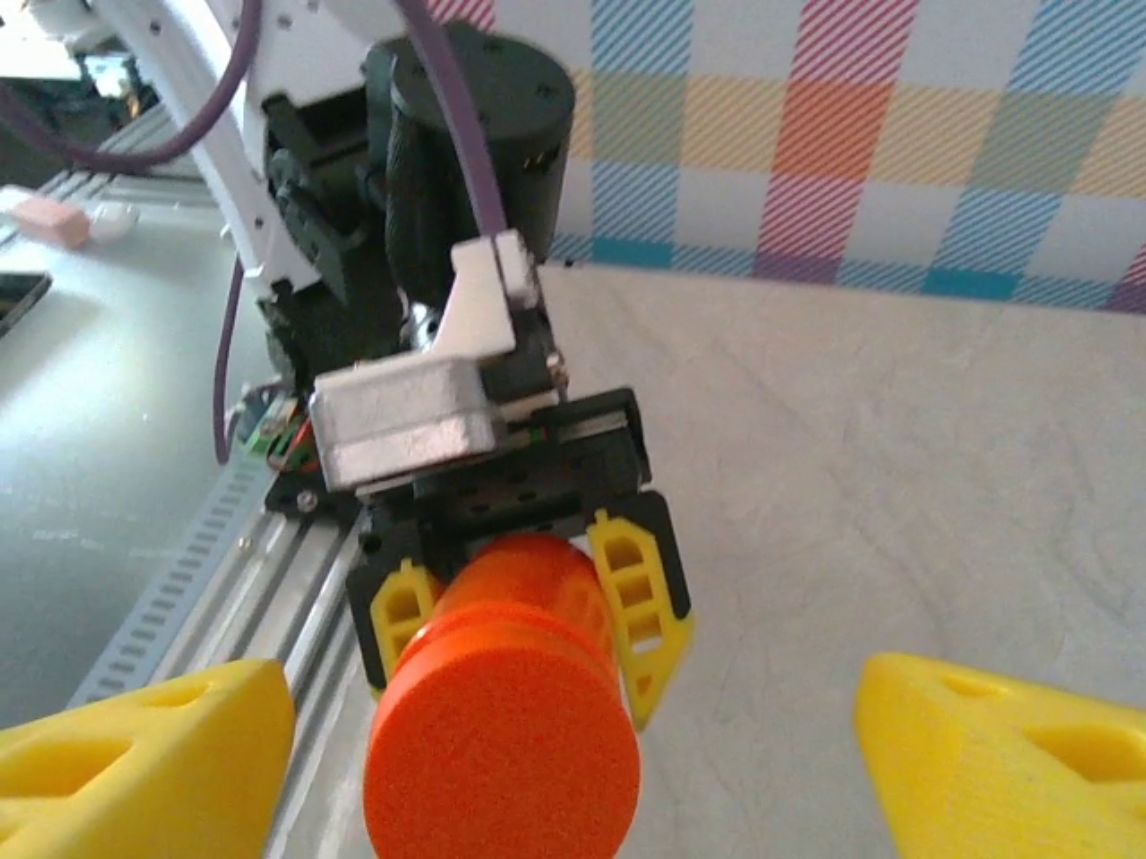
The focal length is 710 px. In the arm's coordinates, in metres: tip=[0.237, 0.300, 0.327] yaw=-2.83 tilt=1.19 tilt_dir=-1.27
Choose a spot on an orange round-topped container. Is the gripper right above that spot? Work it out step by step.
Orange round-topped container: pixel (504, 756)
Spot straight below the gripper: (570, 783)
Offset right in the image ≈ -0.011 m
Offset up in the image ≈ 0.005 m
Image right, in the arm's axes = (cos(yaw), sin(yaw)) = (cos(-2.83), sin(-2.83)) = (-0.952, -0.307)
Image up, in the arm's axes = (-sin(yaw), cos(yaw)) = (0.307, -0.952)
Move = offset right × image right + offset up × image up = -0.011 × (-0.952, -0.307) + 0.005 × (0.307, -0.952) = (0.012, -0.001) m
Goal = tip + move = (0.237, 0.300) + (0.012, -0.001) = (0.249, 0.299) m
Distance to move = √(0.012² + (-0.001)²) = 0.012 m
Lined up (within 0.02 m)? 0.012 < 0.02, so yes
